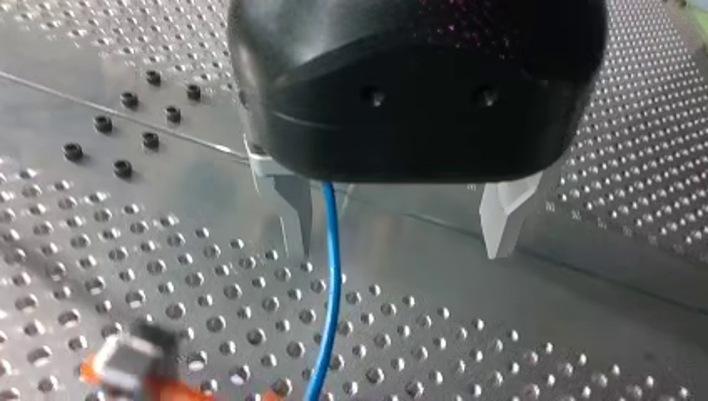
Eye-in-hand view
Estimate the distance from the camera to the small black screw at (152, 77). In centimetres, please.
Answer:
approx. 35.5 centimeters
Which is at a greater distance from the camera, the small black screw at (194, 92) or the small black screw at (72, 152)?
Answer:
the small black screw at (194, 92)
